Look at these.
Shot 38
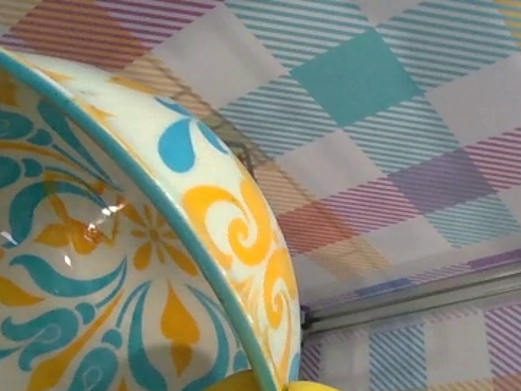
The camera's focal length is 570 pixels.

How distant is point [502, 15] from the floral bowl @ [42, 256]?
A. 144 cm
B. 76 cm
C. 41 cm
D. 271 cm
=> C
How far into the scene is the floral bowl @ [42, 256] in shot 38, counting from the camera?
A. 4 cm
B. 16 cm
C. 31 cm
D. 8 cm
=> B
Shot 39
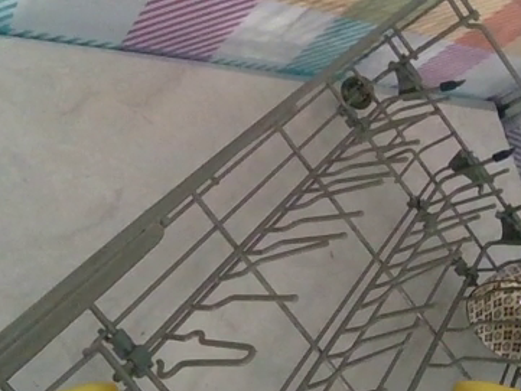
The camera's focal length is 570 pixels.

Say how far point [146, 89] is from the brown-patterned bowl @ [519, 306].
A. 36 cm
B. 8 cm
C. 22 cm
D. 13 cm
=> A
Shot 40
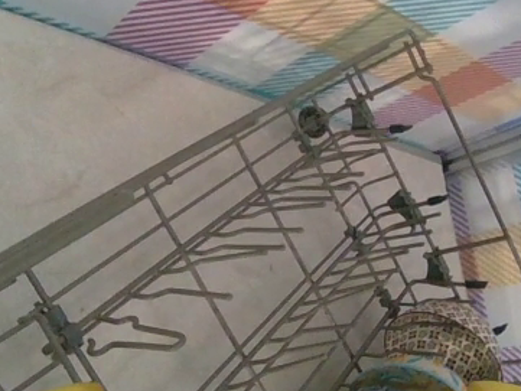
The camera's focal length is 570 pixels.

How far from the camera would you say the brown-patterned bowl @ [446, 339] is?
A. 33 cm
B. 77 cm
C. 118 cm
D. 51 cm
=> D
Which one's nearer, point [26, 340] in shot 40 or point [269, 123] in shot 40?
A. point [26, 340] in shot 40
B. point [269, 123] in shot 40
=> A
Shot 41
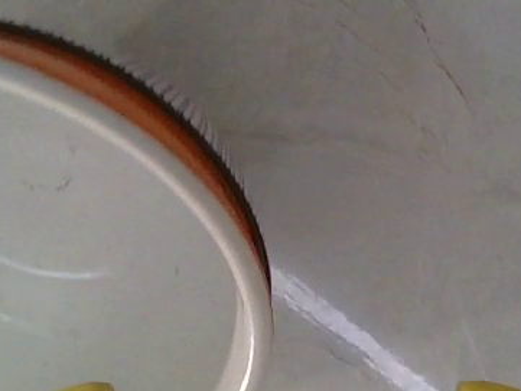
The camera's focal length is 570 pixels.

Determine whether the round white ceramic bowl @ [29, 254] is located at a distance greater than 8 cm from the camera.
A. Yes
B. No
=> A
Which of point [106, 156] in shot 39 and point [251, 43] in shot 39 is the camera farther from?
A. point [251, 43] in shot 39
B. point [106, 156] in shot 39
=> A
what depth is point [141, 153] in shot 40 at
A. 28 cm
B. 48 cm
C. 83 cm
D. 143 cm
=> B
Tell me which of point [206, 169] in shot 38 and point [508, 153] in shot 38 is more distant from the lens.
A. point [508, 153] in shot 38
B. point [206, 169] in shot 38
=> A
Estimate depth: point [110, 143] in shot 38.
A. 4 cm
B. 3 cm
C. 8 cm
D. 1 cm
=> C
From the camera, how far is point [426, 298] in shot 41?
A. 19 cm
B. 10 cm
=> A
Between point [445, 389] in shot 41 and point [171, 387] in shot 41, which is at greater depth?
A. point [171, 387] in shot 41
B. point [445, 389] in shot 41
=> B
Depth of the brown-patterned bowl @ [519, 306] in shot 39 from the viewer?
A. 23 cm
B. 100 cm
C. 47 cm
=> C
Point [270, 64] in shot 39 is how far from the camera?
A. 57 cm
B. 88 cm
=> A
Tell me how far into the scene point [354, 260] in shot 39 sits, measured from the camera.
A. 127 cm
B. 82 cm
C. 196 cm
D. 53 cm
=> D
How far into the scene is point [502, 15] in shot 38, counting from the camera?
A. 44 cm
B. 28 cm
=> A
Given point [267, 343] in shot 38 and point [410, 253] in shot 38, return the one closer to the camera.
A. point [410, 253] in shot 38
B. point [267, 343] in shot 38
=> B
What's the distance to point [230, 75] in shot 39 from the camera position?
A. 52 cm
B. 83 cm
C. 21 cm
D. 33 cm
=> A
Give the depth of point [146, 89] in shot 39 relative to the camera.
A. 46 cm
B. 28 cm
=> A
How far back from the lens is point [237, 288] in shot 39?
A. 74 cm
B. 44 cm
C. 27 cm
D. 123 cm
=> B
